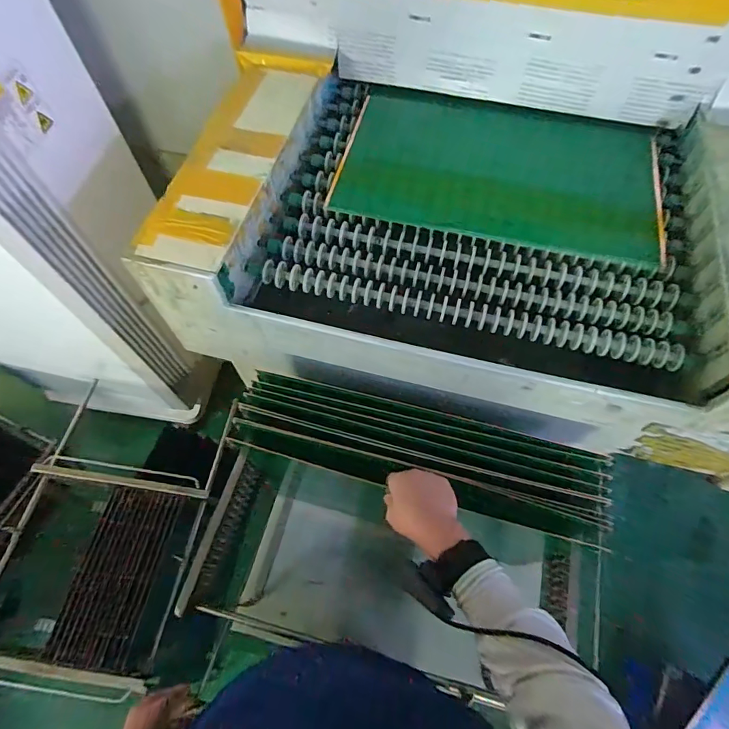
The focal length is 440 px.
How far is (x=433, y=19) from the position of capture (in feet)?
2.674

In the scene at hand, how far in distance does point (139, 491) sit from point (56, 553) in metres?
0.646

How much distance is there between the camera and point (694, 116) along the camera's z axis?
86.2 centimetres

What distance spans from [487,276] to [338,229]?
0.874 ft

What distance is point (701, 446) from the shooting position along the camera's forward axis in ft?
2.271

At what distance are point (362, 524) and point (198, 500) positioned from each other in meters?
0.379

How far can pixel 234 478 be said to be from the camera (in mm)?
784

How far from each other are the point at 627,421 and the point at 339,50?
34.33 inches

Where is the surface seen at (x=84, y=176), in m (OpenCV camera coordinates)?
(-0.582, -0.390, 0.923)

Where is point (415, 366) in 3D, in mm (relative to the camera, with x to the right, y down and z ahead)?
(80, 4, 704)

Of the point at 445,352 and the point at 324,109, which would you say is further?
the point at 324,109

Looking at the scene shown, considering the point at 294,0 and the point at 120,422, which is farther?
the point at 120,422

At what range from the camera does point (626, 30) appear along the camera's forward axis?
77.3 centimetres

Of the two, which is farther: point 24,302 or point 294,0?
point 24,302

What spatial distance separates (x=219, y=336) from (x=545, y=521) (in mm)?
663

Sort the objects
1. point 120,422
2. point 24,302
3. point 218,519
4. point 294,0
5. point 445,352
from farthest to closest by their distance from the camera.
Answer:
point 120,422
point 24,302
point 294,0
point 218,519
point 445,352

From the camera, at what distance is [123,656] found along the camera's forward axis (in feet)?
2.887

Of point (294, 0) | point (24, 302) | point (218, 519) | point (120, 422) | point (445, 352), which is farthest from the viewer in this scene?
point (120, 422)

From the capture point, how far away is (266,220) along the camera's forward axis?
77.8 centimetres

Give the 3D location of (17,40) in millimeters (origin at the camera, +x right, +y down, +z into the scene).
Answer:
(-568, -530, 728)

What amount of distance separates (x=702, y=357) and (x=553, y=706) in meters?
0.533

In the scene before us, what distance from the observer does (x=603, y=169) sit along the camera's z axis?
839 mm

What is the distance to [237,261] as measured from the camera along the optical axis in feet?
2.338
